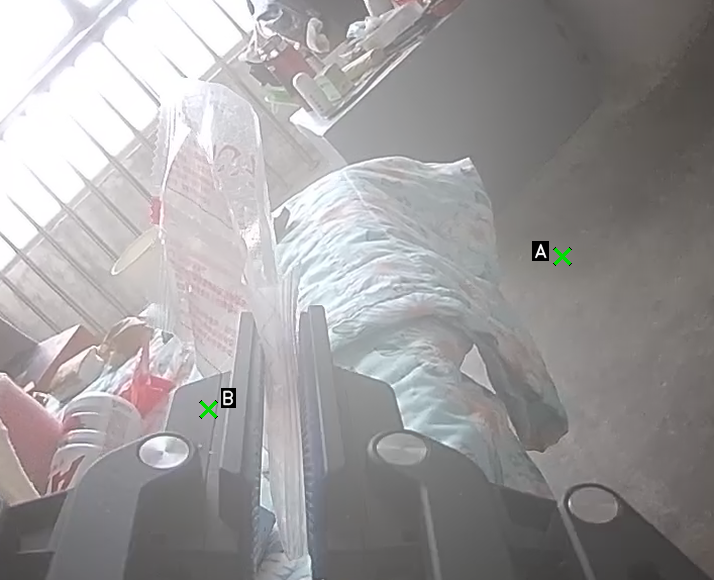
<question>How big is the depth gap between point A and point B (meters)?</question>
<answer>Roughly 1.02 m.</answer>
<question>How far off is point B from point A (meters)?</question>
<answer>Roughly 1.10 m.</answer>
